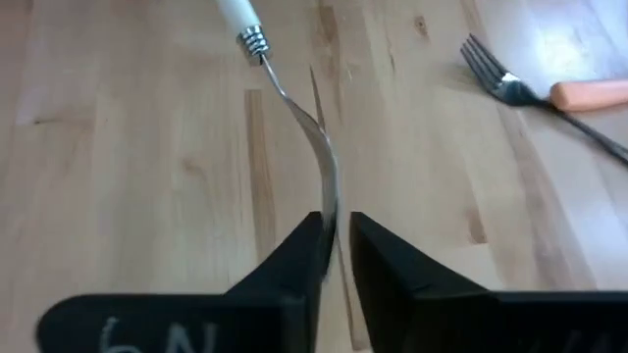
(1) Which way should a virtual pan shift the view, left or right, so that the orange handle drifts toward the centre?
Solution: right
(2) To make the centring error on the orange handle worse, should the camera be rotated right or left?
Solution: left
